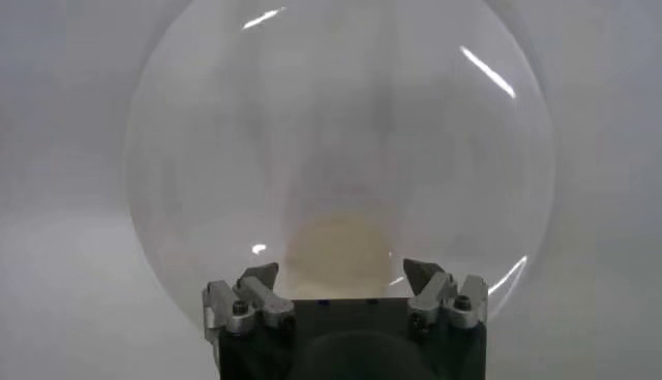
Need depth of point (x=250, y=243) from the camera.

266 mm

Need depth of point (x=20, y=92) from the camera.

257 mm

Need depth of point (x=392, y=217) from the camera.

271 mm

